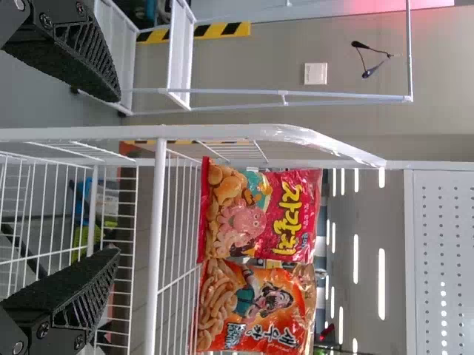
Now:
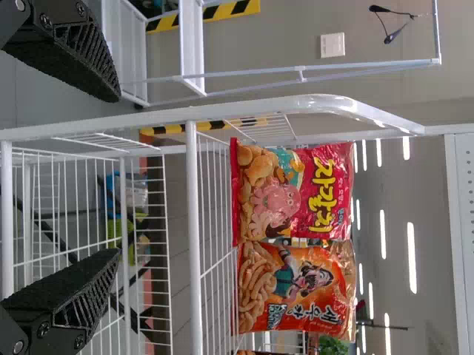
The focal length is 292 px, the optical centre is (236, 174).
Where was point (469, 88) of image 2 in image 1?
[437, 126]
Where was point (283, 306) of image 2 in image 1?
[242, 326]
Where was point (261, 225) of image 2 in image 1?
[225, 244]
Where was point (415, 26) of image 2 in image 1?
[391, 65]
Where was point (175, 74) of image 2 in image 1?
[161, 86]
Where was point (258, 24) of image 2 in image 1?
[247, 46]
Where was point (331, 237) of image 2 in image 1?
[294, 260]
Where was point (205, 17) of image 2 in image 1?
[196, 34]
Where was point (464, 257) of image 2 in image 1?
[416, 286]
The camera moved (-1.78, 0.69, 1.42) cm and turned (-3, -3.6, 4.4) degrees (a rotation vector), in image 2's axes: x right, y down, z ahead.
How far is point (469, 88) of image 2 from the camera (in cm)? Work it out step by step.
Same point in image 1: (437, 126)
Lens distortion: small
Corrected for the turn = (437, 126) rotated by (3, 3.6, -4.4) degrees = (463, 90)
Disparity in x = 463 − 469 = -6 px, too small to triangulate
Depth by eye ≈ 133.8 cm
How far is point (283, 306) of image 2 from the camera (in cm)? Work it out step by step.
Same point in image 1: (242, 326)
Lens distortion: small
Corrected for the turn = (242, 326) rotated by (3, 3.6, -4.4) degrees = (271, 306)
Disparity in x = 271 − 283 = -12 px
Pixels from centre = 271 − 236 = 35 px
Depth = (focal length × move right − pixels from centre × move ahead) ÷ disparity = (292 × (-1.78) − 35 × 1.42) ÷ (-12) = (-519.76 − 49.7) ÷ (-12) = -569.46 ÷ (-12) = 47.5 cm
